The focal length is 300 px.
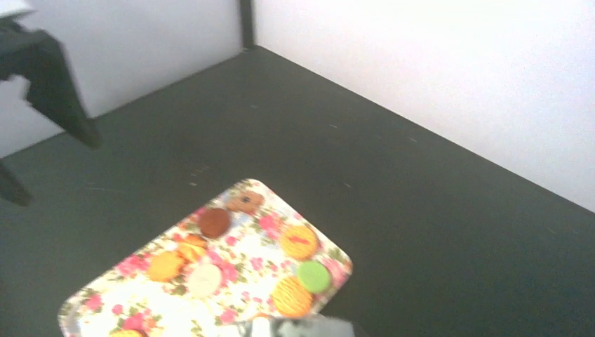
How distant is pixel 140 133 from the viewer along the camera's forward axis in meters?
0.570

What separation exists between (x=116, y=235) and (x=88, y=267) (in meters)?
0.051

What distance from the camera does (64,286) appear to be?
375mm

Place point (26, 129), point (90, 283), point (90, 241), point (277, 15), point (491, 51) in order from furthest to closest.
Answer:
point (277, 15) → point (26, 129) → point (491, 51) → point (90, 241) → point (90, 283)

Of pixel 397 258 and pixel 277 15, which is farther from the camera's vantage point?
pixel 277 15

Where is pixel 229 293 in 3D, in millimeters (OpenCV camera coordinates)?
(-80, 153, 374)

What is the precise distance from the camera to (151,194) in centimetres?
47.6

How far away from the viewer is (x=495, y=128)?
0.536 m

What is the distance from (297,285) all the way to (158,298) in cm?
17.0

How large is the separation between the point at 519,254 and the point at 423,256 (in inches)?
5.53

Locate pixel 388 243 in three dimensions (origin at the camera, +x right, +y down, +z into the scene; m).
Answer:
(0.134, 0.105, 0.431)

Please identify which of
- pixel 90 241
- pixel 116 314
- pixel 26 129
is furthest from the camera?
pixel 26 129

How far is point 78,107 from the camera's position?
0.261m

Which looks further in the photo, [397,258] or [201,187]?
[201,187]

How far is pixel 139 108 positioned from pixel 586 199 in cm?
82.9

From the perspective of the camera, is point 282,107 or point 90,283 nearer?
point 90,283

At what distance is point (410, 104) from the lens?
2.055 feet

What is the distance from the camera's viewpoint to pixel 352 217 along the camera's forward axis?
459 mm

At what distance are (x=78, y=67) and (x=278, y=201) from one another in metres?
0.493

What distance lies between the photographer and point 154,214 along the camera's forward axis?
45.0 centimetres

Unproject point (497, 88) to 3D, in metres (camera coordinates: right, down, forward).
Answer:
(0.337, -0.134, 0.499)

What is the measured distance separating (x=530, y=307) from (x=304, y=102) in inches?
19.74

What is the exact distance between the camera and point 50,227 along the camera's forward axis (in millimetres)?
428
